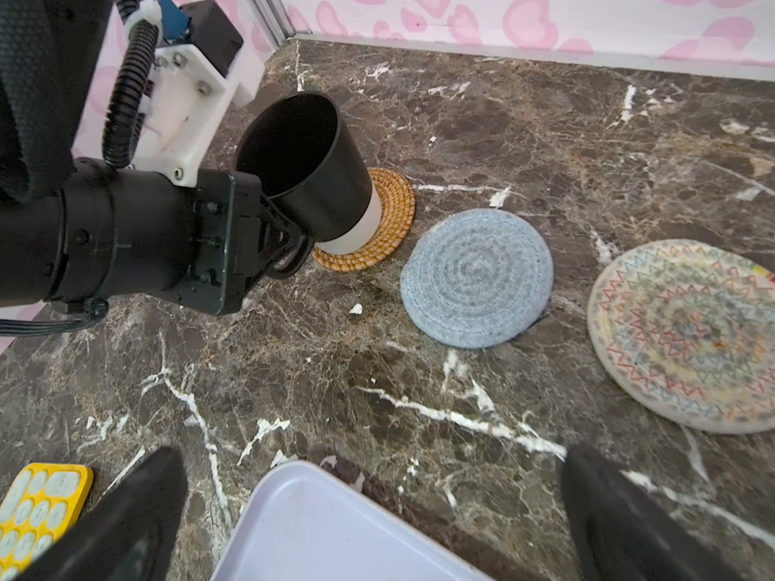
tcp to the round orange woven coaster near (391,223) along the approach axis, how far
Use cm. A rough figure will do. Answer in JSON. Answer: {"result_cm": 26}
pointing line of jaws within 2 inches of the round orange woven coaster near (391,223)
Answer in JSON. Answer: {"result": false}
